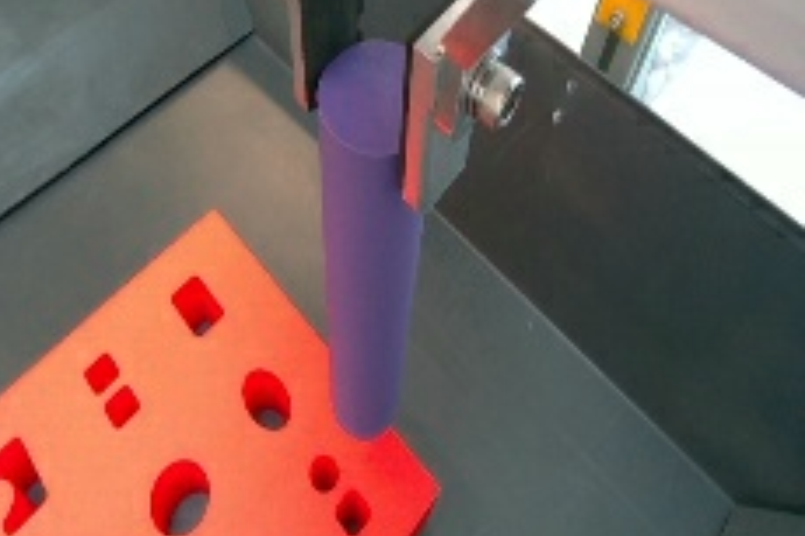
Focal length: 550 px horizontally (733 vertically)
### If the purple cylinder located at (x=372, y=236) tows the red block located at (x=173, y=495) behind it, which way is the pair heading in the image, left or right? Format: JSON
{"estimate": "right"}

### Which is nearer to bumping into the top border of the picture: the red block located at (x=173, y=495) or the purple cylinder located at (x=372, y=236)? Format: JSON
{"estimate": "the purple cylinder"}

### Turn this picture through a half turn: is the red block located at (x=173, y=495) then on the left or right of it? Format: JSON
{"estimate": "right"}

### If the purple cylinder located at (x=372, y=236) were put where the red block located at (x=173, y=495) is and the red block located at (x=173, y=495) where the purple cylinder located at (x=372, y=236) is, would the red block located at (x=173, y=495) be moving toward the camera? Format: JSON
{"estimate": "yes"}

